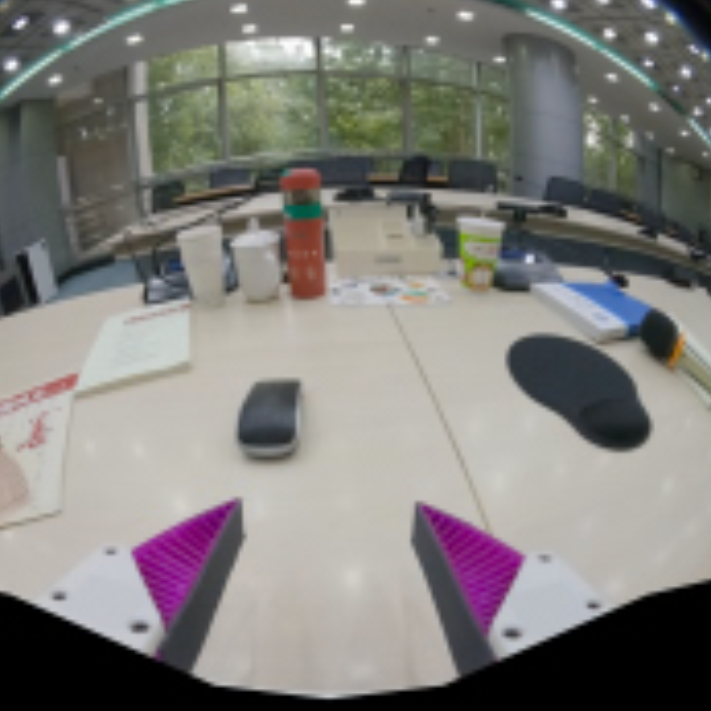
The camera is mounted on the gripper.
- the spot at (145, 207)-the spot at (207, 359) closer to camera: The spot at (207, 359).
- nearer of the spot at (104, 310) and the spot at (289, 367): The spot at (289, 367).
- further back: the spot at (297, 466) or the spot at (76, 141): The spot at (76, 141).
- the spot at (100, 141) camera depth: 3521 millimetres.
